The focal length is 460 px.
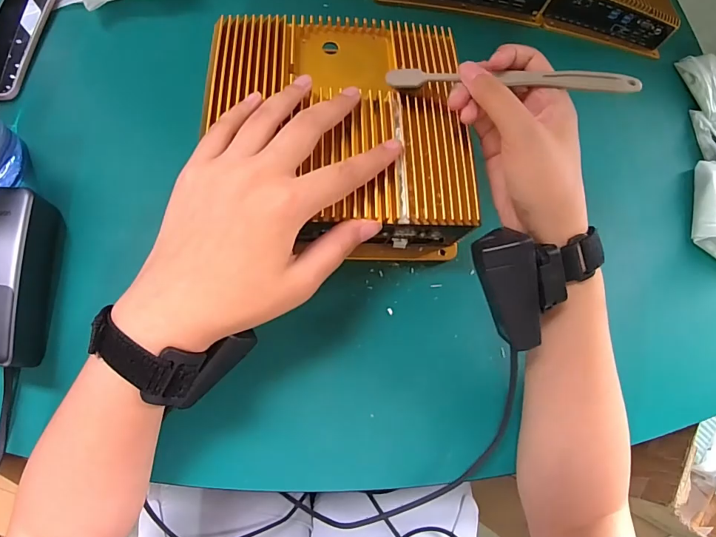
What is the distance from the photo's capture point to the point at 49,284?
29.2cm

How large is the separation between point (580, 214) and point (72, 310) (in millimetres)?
358

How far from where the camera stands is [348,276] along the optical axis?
331 mm

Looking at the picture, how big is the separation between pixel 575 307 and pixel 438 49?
203 mm

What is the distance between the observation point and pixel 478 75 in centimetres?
25.7

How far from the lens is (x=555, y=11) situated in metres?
0.40

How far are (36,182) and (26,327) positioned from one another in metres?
0.13

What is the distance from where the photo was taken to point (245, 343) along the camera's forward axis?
0.28 m

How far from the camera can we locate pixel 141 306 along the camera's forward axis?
0.709 ft

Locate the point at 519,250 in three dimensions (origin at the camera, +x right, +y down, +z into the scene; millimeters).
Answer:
(88, -8, 239)

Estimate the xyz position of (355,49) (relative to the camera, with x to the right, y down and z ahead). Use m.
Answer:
(0.001, -0.157, 0.301)

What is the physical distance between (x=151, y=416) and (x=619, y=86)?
1.148 ft

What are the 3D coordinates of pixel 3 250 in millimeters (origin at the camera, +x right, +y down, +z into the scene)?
(-243, -7, 245)

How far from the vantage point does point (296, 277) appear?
24.3 cm

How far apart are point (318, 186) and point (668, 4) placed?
1.604 feet

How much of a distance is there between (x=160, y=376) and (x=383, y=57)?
0.833ft

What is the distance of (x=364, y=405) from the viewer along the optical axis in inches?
12.35

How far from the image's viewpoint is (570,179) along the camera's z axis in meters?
0.25
